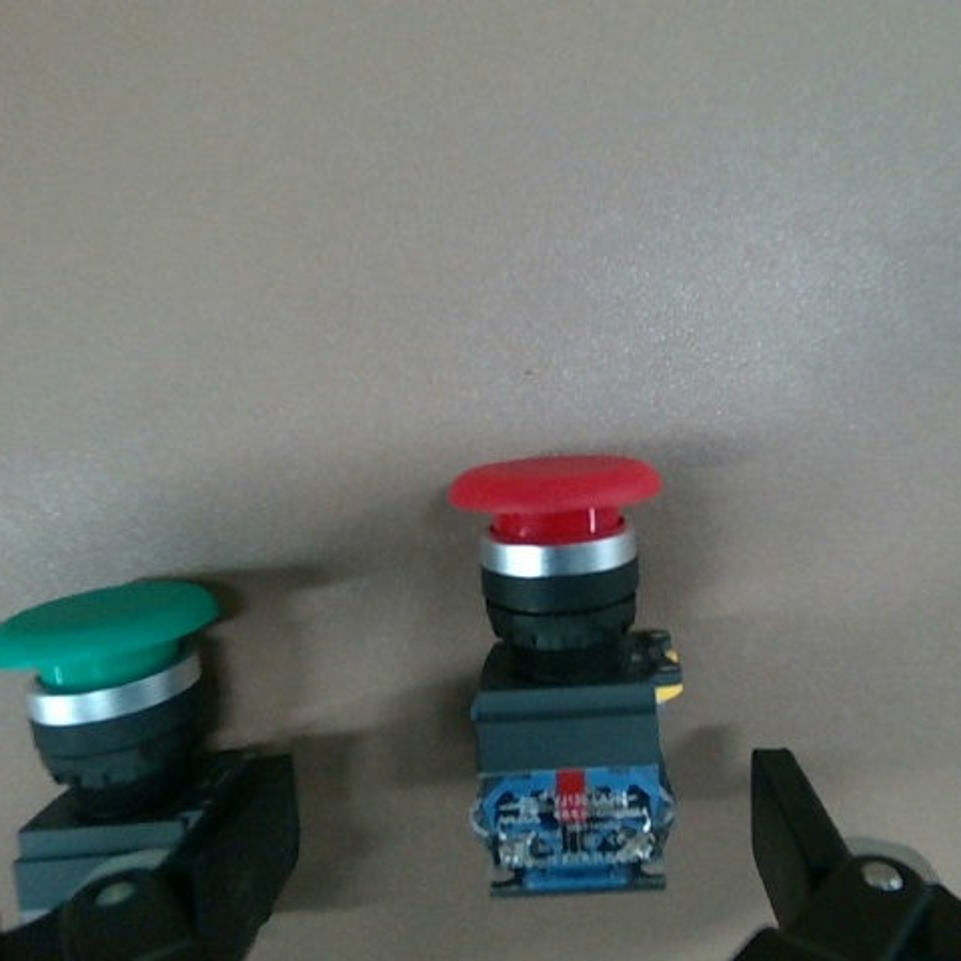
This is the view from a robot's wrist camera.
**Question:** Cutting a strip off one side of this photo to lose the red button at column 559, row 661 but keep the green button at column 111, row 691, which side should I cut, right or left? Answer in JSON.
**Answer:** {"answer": "right"}

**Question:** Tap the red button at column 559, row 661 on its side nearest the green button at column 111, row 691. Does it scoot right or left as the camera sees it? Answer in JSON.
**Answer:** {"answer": "right"}

